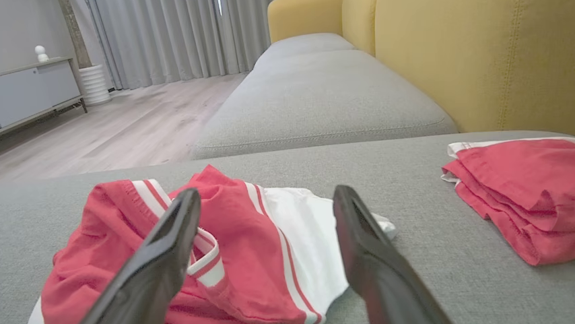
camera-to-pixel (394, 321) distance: 66 millimetres
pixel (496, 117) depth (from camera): 611 millimetres
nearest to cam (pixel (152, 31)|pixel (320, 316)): pixel (320, 316)
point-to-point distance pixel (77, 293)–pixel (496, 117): 671 millimetres
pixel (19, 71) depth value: 2183 millimetres
